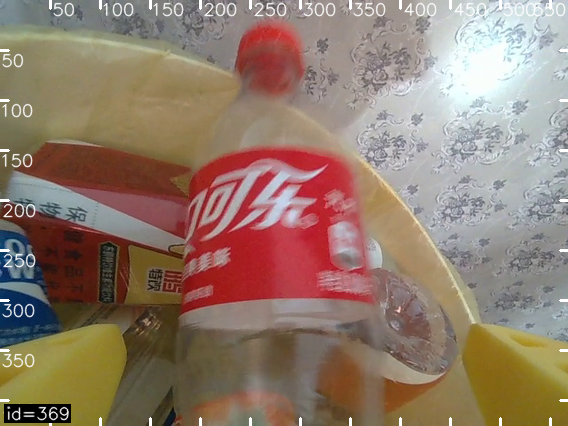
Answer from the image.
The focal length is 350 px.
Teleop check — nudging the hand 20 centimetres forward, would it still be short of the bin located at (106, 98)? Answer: No.
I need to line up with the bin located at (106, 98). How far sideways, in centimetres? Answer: Left by 8.9 centimetres.
